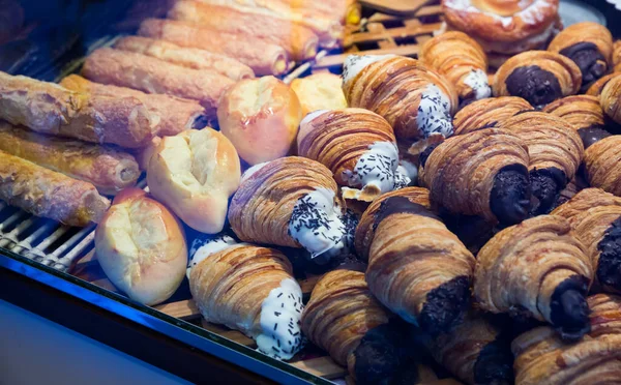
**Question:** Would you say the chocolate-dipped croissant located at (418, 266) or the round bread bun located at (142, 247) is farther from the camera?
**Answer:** round bread bun

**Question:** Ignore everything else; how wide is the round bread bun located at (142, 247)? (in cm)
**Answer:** 7.4

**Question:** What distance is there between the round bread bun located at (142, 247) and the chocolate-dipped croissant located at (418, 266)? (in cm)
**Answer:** 24.8

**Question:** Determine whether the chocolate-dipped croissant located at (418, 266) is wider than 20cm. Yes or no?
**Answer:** No.

